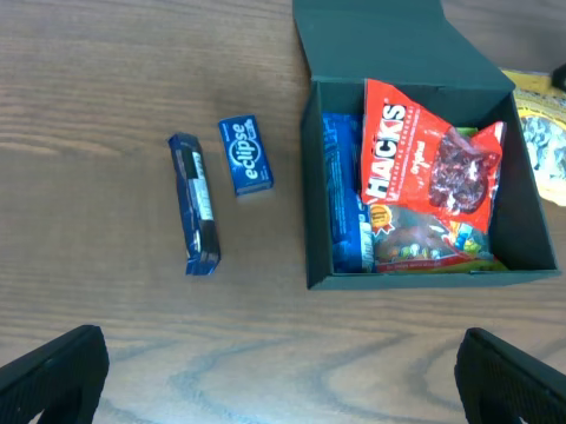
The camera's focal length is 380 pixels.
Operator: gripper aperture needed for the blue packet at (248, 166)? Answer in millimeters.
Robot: 36mm
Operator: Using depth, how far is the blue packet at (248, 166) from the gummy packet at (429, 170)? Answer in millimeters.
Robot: 169mm
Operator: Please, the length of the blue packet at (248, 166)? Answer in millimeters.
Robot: 80mm
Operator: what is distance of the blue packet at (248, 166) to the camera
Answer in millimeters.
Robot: 375mm
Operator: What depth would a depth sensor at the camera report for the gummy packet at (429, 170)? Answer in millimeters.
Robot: 347mm
